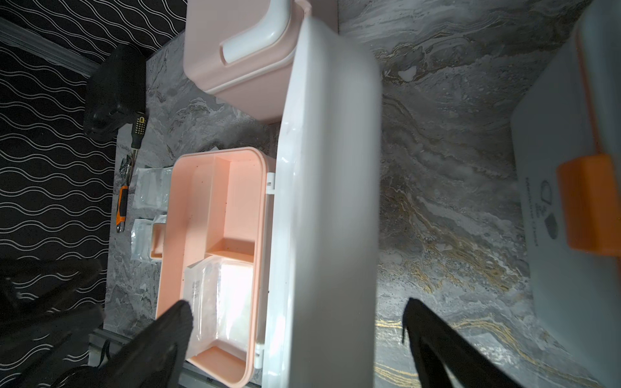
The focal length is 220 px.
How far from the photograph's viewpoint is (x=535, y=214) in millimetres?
181

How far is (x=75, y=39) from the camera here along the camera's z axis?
0.60 metres

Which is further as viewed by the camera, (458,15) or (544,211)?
(458,15)

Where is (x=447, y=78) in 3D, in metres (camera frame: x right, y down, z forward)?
(0.177, -0.124, 0.260)

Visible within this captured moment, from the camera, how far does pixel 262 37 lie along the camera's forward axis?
0.21 metres

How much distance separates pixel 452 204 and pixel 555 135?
0.11 metres

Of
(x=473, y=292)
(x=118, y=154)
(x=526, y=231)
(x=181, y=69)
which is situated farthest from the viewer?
(x=118, y=154)

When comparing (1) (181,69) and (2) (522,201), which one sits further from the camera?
(1) (181,69)

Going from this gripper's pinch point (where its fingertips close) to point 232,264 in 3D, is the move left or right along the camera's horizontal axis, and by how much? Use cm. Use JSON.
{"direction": "left", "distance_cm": 8.5}

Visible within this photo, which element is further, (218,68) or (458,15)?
(458,15)

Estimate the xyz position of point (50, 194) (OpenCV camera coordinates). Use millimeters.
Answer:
(-682, 12, 591)

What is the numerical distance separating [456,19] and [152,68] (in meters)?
0.71

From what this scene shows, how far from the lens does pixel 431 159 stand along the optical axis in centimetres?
25.9

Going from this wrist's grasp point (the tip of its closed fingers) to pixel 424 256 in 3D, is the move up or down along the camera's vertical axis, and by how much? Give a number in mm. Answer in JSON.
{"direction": "down", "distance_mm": 21}

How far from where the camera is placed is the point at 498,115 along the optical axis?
0.23 meters

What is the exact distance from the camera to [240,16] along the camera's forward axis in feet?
0.71

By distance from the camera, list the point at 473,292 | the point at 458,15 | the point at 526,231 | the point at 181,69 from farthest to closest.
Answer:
the point at 181,69 → the point at 458,15 → the point at 473,292 → the point at 526,231

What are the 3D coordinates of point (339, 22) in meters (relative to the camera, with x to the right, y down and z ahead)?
(0.061, -0.243, 0.338)

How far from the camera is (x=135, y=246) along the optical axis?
539 millimetres

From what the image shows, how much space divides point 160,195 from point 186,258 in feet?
0.87

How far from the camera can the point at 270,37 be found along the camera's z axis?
0.667 ft

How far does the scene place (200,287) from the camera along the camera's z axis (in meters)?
0.27

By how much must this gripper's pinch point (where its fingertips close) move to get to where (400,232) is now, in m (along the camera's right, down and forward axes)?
(0.122, -0.002, 0.171)

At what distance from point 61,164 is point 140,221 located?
327 millimetres

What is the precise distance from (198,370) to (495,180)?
1.746ft

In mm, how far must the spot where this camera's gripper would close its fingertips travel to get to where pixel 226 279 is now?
215

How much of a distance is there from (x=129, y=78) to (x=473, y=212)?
0.81 metres
